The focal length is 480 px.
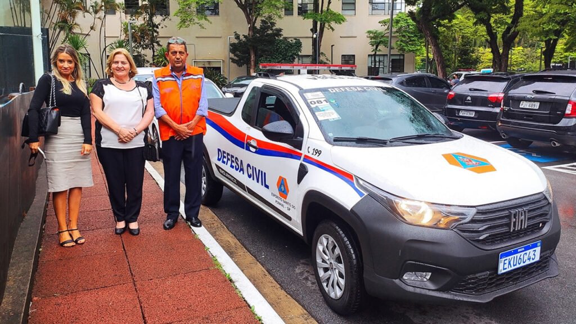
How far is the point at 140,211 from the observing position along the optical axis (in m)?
5.48

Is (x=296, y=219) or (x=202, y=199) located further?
(x=202, y=199)

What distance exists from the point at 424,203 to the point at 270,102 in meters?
2.23

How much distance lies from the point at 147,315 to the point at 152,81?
94.6 inches

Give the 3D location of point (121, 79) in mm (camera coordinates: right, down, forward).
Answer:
(-1549, -766, 4434)

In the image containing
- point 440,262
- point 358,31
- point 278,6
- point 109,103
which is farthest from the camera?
point 358,31

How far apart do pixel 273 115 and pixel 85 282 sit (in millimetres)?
2198

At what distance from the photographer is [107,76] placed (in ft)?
14.8

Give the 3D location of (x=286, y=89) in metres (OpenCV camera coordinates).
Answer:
(-0.01, -0.67, 4.45)

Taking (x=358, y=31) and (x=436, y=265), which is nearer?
(x=436, y=265)

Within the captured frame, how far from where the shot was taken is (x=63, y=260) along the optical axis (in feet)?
13.7

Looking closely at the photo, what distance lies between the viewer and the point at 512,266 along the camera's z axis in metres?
3.07

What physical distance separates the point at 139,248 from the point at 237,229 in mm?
1221

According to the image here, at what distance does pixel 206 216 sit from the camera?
18.4 ft

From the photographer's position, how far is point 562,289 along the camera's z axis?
389cm

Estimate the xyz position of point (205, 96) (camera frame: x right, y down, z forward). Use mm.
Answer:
(-847, -674, 4906)

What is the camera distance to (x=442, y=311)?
358 cm

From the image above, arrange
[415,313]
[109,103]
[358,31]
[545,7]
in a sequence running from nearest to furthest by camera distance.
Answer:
[415,313] < [109,103] < [545,7] < [358,31]

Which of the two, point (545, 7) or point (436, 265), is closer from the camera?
point (436, 265)

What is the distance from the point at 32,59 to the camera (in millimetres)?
7859

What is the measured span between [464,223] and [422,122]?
1.59 metres

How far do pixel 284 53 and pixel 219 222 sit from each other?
1073 inches

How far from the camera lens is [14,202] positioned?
3.98 m
